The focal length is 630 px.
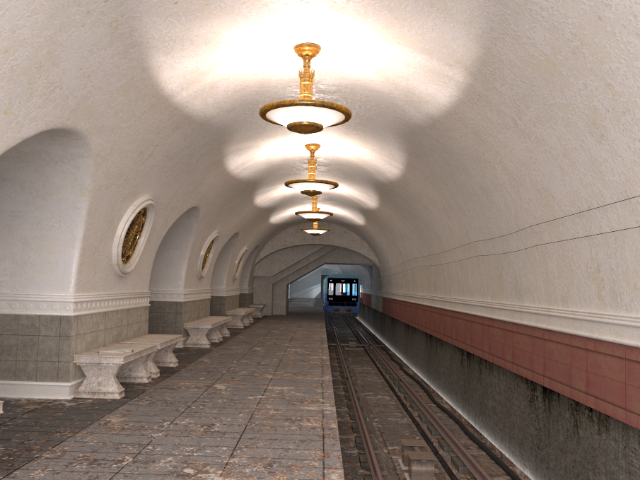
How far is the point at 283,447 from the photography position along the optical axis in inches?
214

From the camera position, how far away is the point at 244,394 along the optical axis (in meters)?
7.90

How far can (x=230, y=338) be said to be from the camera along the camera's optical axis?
15.8m

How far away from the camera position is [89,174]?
6923 mm

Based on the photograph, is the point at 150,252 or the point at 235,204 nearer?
the point at 150,252

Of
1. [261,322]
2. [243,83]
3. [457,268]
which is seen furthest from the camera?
[261,322]

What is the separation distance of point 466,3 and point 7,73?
11.8 feet

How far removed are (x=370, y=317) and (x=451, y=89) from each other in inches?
1082

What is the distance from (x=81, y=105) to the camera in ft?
19.0

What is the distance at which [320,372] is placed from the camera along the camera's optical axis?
10065mm

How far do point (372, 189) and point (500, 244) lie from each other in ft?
20.2

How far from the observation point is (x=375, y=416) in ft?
40.6

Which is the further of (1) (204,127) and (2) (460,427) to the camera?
(2) (460,427)

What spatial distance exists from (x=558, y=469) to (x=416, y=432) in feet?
13.3

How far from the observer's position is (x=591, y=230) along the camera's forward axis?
5.96m

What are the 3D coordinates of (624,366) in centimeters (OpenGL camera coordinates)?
(265, -110, -551)

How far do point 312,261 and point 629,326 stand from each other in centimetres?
2261

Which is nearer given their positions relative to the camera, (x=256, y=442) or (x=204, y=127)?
(x=256, y=442)

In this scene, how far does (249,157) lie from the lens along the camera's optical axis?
11.6 meters

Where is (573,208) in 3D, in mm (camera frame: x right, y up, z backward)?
(2481, 311, -6199)

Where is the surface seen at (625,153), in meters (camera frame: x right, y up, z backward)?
(2.37, 0.67, -4.93)

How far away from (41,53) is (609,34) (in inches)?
161

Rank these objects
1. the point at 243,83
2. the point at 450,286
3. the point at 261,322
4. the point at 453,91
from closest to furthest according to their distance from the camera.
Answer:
the point at 453,91 → the point at 243,83 → the point at 450,286 → the point at 261,322
